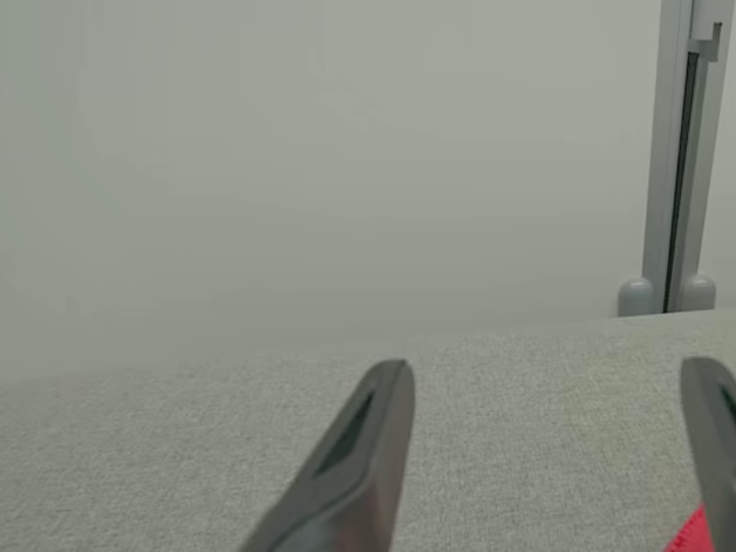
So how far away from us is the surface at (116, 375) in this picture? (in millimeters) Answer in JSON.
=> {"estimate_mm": 432}
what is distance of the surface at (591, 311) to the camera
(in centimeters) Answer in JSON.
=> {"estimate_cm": 72.9}
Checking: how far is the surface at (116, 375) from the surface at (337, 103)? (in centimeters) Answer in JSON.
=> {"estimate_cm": 33.6}
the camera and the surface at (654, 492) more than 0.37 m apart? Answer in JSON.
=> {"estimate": false}
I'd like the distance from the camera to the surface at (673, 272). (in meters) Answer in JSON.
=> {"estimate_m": 0.715}
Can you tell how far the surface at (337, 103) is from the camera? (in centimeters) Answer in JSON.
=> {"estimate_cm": 66.3}
